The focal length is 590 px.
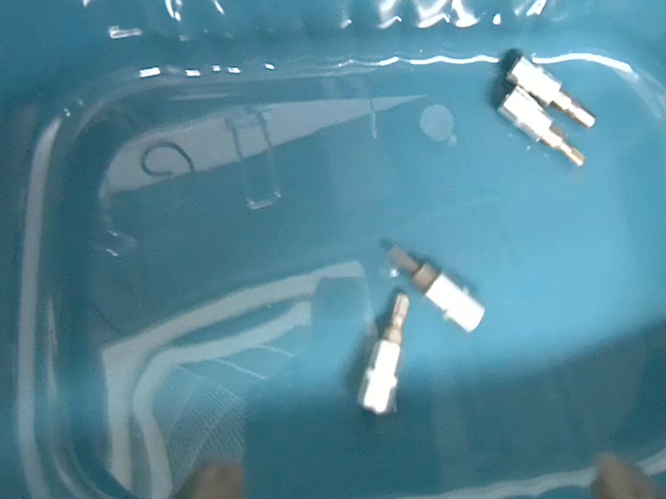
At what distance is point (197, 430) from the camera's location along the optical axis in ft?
0.612

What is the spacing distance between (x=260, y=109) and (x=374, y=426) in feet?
0.322

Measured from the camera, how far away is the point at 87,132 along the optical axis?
192mm

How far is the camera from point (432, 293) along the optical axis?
188 mm

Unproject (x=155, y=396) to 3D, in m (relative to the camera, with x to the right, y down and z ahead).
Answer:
(-0.049, 0.038, 0.187)

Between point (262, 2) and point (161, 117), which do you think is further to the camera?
point (161, 117)

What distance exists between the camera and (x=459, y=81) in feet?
0.627

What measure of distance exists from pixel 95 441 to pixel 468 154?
134 mm

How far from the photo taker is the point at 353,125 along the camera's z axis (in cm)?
19.1

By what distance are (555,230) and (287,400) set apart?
0.319 feet

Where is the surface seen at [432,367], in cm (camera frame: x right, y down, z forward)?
(3.2, 3.3, 18.7)

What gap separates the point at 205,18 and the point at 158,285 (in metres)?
0.075

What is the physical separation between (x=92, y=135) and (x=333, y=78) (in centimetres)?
7.5

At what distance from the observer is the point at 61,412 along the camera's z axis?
0.185m

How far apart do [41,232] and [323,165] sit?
8.3cm

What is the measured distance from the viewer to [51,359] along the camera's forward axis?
0.611ft

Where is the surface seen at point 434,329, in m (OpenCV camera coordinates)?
(0.033, 0.023, 0.188)

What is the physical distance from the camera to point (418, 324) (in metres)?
0.188

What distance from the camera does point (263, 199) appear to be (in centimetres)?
19.1
